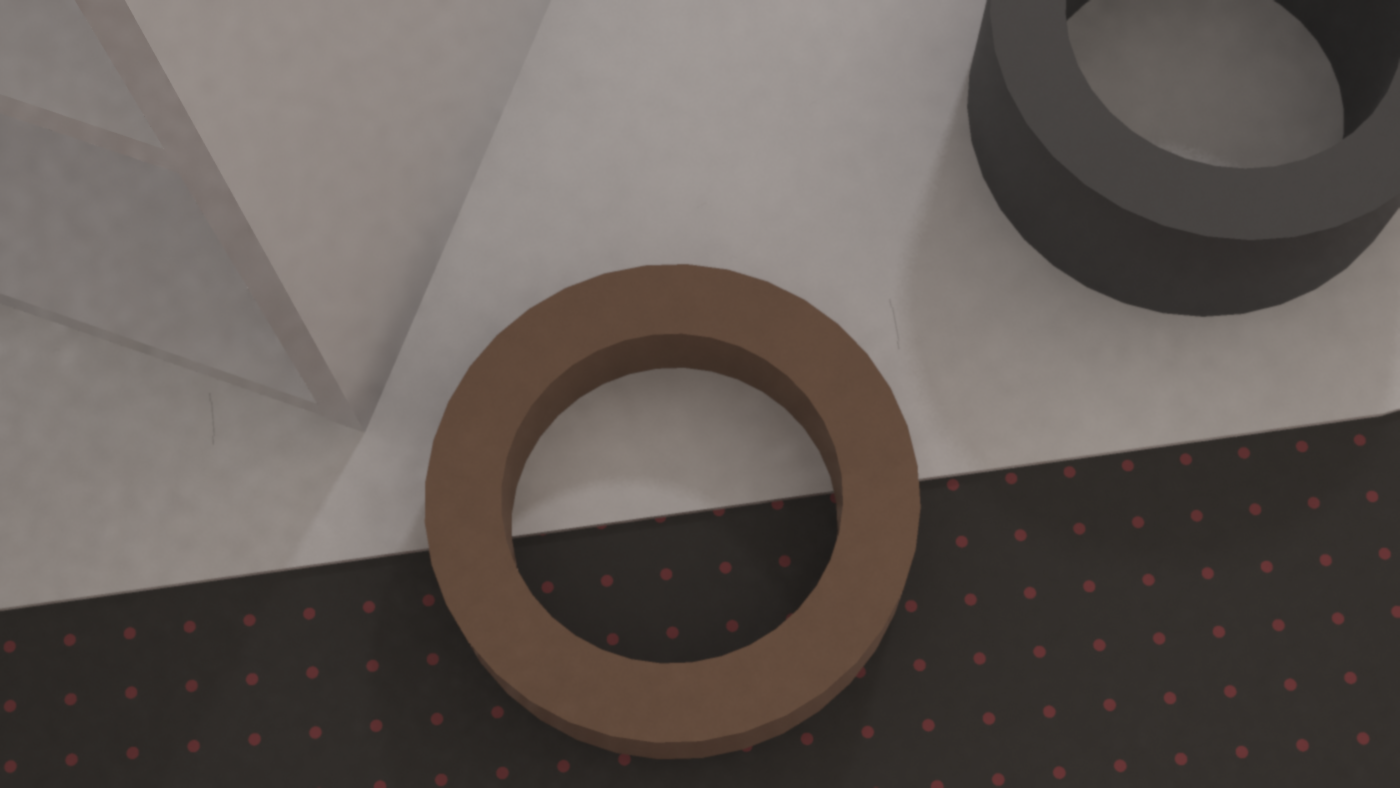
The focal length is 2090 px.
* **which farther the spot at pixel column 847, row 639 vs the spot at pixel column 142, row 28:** spot at pixel column 847, row 639
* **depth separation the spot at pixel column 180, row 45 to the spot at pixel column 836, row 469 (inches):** 6.0
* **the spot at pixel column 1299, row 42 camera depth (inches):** 20.7
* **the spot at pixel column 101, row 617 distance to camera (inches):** 19.1
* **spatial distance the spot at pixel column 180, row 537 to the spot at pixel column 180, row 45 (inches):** 7.6
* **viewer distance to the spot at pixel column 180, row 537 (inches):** 19.2
